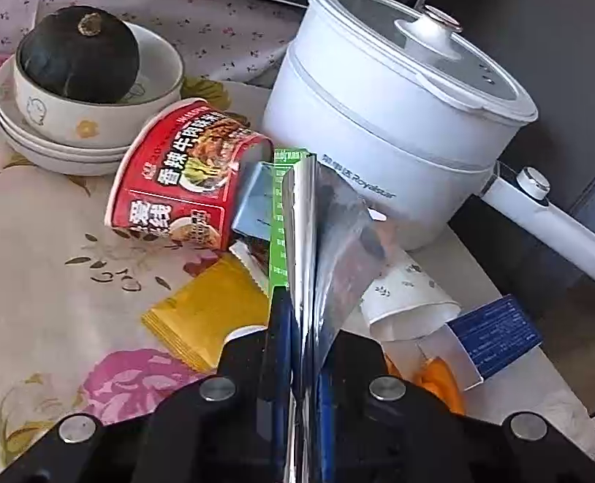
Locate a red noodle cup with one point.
x=186, y=183
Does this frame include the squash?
Yep.
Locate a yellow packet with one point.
x=207, y=314
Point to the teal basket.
Not in view.
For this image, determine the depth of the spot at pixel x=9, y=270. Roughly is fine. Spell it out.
Twenty-six centimetres.
